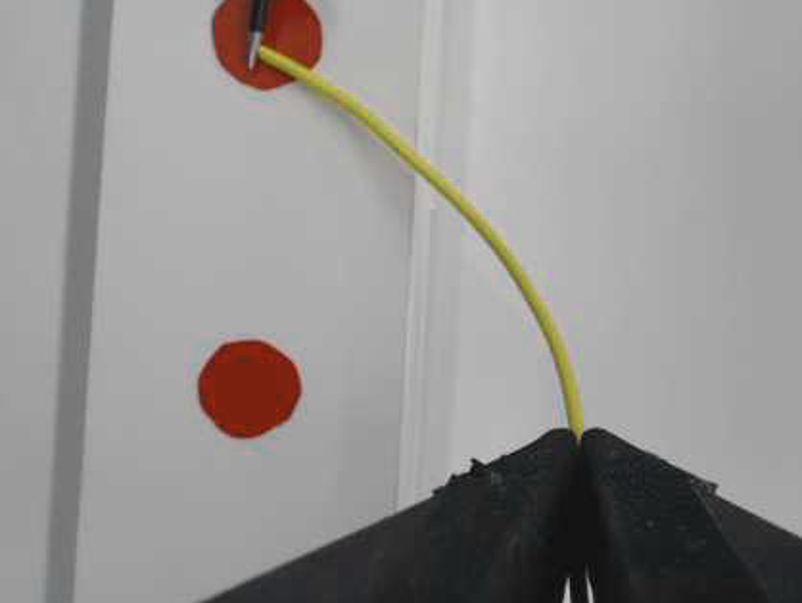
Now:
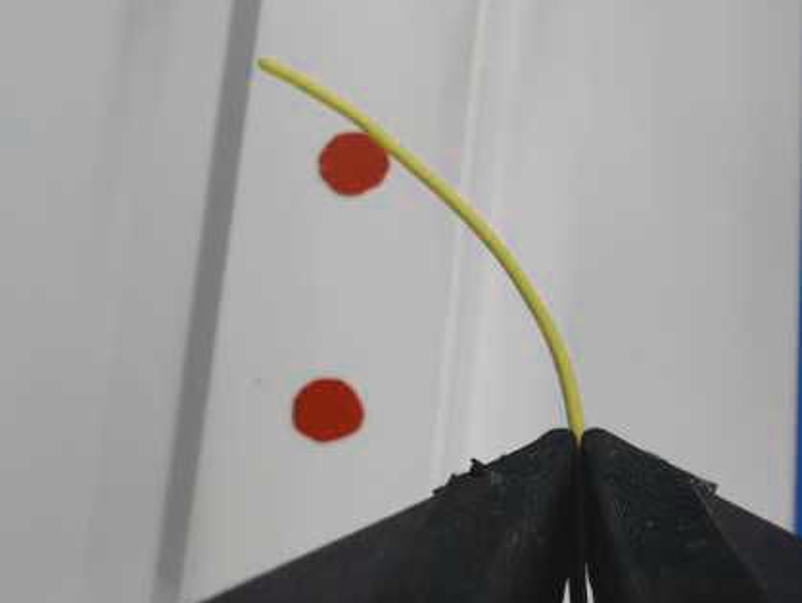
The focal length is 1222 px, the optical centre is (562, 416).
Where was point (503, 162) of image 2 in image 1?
[469, 346]
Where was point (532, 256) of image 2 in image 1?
hidden
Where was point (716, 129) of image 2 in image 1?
[773, 284]
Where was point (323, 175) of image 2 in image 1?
[205, 410]
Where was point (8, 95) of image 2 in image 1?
out of view
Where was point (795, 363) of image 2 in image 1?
out of view
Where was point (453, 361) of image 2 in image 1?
out of view
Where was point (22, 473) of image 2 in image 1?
out of view
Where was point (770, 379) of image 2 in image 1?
out of view
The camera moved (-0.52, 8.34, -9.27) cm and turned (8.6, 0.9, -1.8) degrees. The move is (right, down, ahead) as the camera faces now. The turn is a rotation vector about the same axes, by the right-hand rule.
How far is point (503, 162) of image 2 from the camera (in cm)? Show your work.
Match in image 1: (469, 346)
Lens distortion: small
Corrected for the turn = (469, 346) rotated by (-8.6, -0.9, 1.8) degrees = (449, 527)
Parallax in y = 527 - 162 = 365 px
Pixels from centre = 527 - 416 = 111 px
Depth = (focal length × move down - pixels from centre × move ahead) / parallax = (1222 × 8.34 - 111 × (-9.27)) / 365 = (10191.48 - (-1028.97)) / 365 = 11220.45 / 365 = 30.7 cm
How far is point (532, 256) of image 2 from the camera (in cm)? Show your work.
Match in image 1: hidden, so can't triangulate
Depth by eye ≈ 30.5 cm
